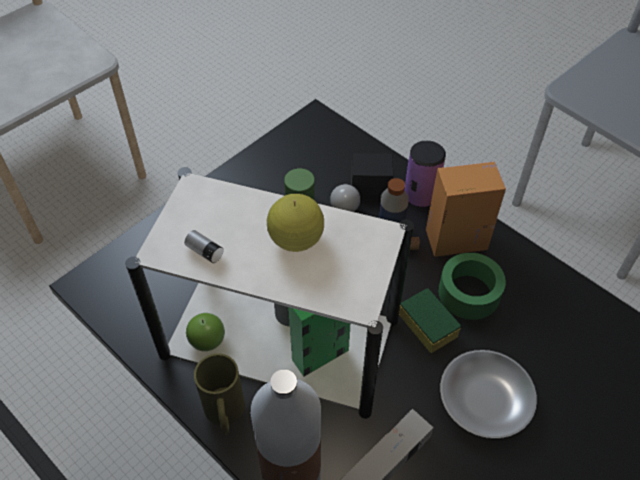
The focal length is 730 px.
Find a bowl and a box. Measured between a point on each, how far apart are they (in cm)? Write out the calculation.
Bowl: at (488, 394), depth ≈ 117.5 cm
Box: at (464, 208), depth ≈ 124.3 cm
Offset across the image ≈ 30.2 cm
Depth offset = 124.3 − 117.5 = 6.8 cm
Total distance = √(offset across the image² + depth offset²) = √(30.2² + 6.8²) = 31.0 cm
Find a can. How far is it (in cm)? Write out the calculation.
Position in the image: (423, 171)
Edge pixels: (417, 205), (430, 141)
Apparent size = √((430 − 417)² + (205 − 141)²) = 65 px
Actual size ≈ 12.8 cm
Distance = focal length × actual size ÷ apparent size = 730 × 12.8 ÷ 65 = 143.8 cm
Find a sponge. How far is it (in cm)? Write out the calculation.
Position in the image: (429, 320)
Edge pixels: (411, 297), (448, 342)
Apparent size = √((448 − 411)² + (342 − 297)²) = 58 px
Actual size ≈ 9.7 cm
Distance = focal length × actual size ÷ apparent size = 730 × 9.7 ÷ 58 = 122.1 cm
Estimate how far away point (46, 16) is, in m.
2.135
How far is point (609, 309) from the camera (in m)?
1.277
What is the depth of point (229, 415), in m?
1.125
